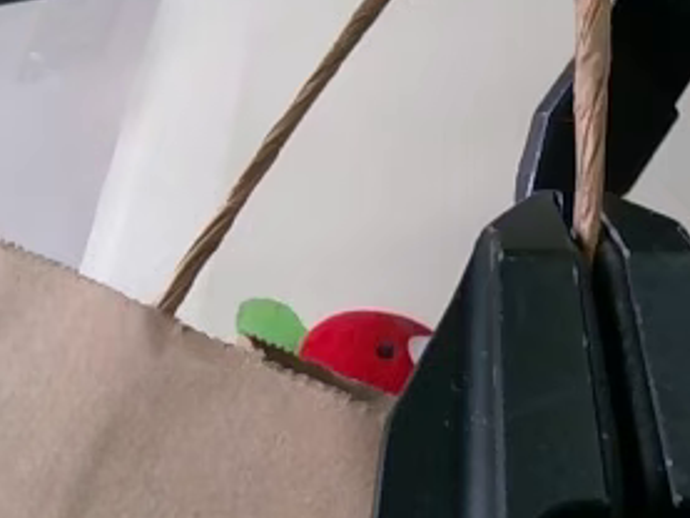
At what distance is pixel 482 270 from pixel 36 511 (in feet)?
0.22

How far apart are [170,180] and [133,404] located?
0.36 m

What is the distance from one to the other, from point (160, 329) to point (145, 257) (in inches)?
12.34

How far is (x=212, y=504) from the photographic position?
0.362 ft

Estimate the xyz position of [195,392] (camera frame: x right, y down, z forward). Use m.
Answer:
(-0.016, 0.015, 0.116)

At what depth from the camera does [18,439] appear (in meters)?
0.12

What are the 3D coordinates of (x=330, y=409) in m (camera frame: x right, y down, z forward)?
(-0.001, 0.016, 0.108)

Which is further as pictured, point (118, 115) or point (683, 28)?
point (118, 115)

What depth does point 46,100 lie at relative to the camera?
1.877 ft

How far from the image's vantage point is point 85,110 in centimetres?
55.0

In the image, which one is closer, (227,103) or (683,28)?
(683,28)

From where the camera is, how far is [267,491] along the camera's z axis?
0.355 feet

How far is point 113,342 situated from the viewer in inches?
4.88

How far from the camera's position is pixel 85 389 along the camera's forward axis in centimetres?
12.3

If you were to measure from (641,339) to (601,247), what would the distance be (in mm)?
16

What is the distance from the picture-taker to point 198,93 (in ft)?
1.73

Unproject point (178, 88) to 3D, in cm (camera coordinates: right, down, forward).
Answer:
(-8.8, -9.2, 54.0)

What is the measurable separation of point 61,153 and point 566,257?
47.4 cm

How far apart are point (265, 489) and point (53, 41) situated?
0.58 metres

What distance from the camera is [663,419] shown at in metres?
0.06
